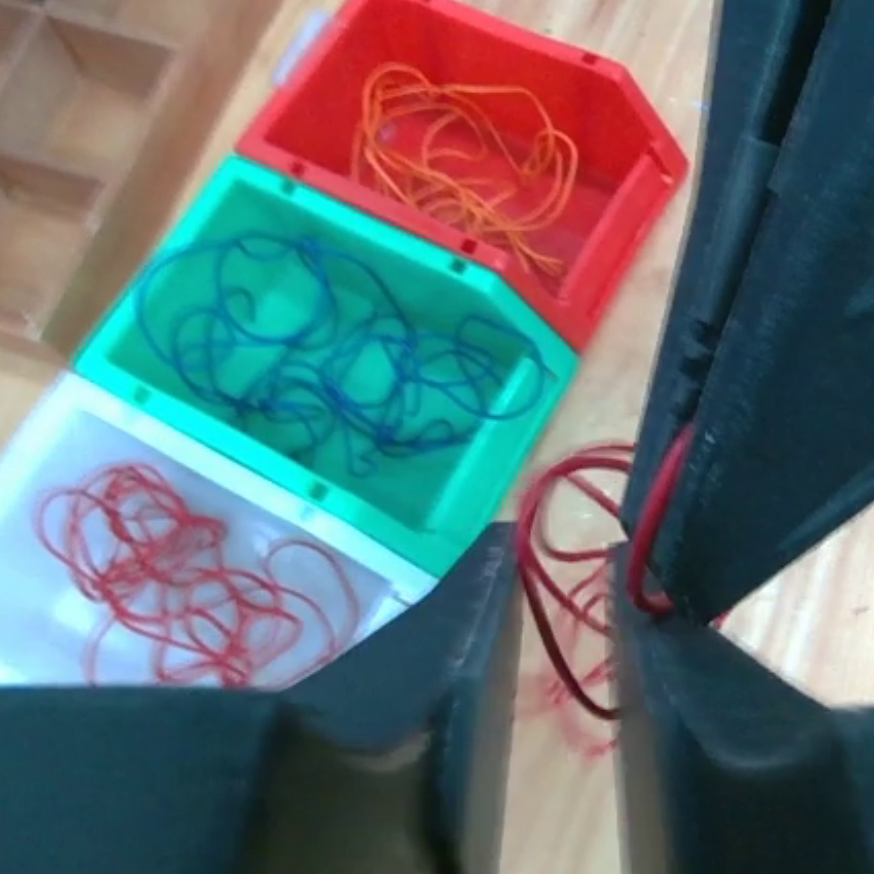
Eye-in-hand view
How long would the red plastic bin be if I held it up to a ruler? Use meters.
Approximately 0.181 m
